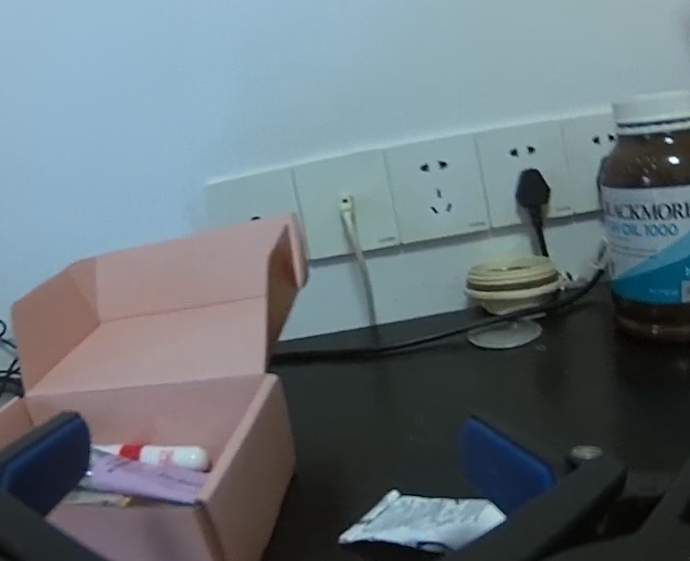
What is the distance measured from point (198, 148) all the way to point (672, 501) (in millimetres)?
517

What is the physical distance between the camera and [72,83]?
0.518 metres

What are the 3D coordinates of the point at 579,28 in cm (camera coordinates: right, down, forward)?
(23.3, -23.9, 48.2)

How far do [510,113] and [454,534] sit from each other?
408 mm

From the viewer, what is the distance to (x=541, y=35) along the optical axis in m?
0.487

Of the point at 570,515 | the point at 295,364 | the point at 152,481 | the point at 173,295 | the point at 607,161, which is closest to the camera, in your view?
the point at 570,515

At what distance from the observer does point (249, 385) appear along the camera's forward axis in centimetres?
29.7

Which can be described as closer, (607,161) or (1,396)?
(607,161)

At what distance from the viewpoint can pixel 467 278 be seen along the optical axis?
0.500 meters

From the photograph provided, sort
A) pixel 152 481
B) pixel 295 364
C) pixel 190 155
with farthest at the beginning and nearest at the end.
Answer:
pixel 190 155, pixel 295 364, pixel 152 481

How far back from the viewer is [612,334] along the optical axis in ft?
1.283

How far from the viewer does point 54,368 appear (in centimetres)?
35.0

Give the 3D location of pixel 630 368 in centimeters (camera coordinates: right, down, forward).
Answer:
(18.5, 5.6, 33.4)

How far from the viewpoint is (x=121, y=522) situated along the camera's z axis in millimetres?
191

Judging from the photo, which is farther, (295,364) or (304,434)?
(295,364)

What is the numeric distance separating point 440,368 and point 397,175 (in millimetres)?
195

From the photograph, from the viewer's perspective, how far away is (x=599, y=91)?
1.618 feet

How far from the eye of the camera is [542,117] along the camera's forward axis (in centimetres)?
50.3

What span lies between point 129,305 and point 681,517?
0.408m

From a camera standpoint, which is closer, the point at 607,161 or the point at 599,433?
the point at 599,433

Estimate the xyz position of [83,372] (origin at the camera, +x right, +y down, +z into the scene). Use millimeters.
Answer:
(-166, 59, 337)

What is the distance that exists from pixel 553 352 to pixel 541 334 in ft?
0.115

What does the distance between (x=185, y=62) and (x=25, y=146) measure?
200 millimetres
